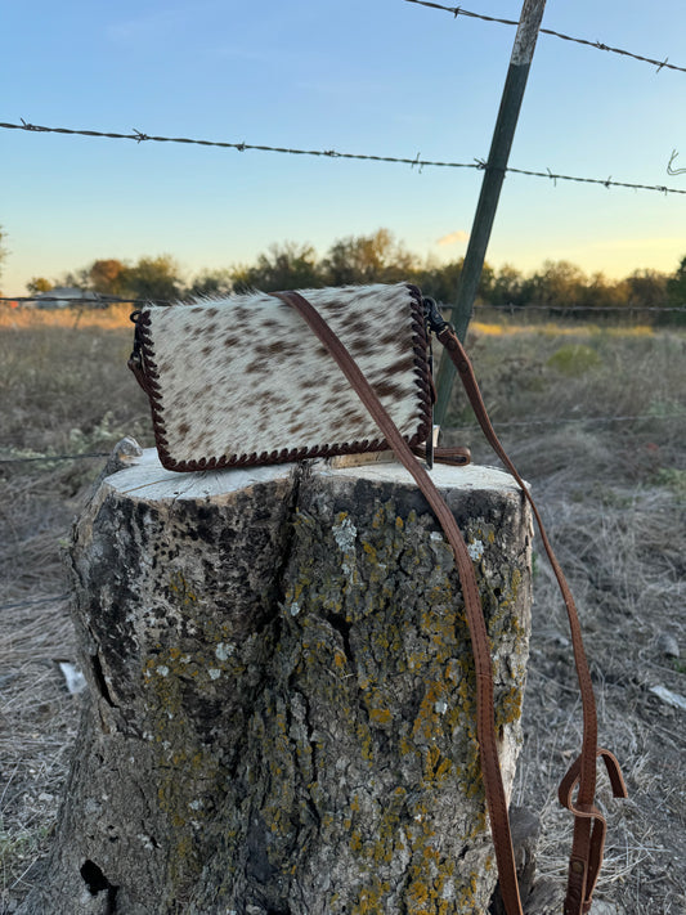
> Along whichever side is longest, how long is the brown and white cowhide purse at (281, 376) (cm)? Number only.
21.5
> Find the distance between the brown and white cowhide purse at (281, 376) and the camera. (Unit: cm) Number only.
60.8
